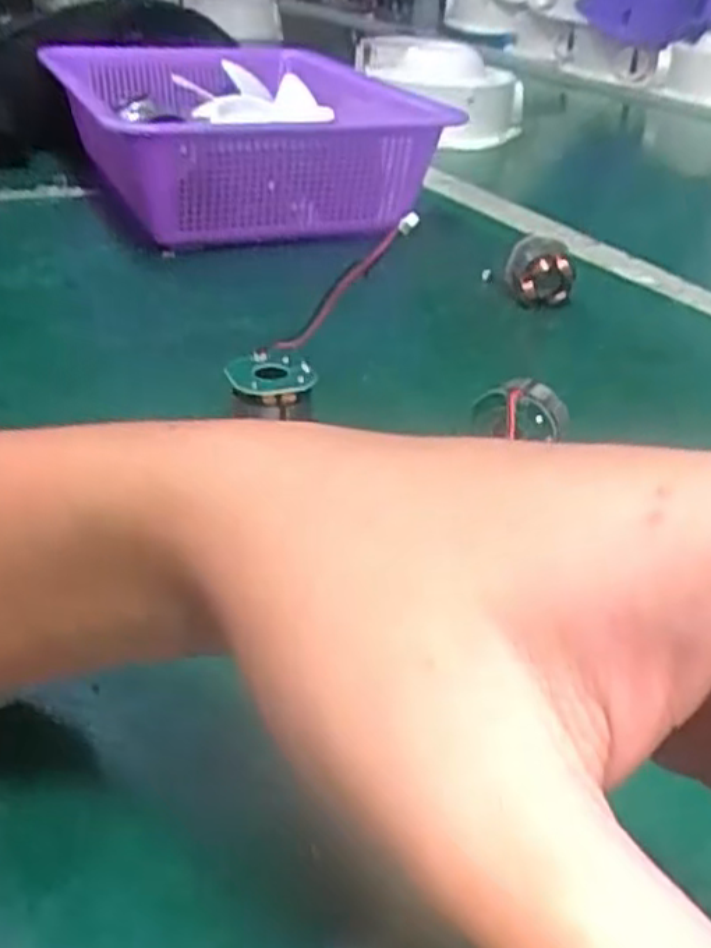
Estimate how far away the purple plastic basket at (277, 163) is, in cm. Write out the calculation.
Opposite edges: (74, 119), (465, 119)
Real size ≈ 25.4 cm
Size in pixels = 465 − 74 = 391 px
Focal length ≈ 950 px
Distance = focal length × real size / size in pixels = 950 × 25.4 / 391 = 61.7 cm
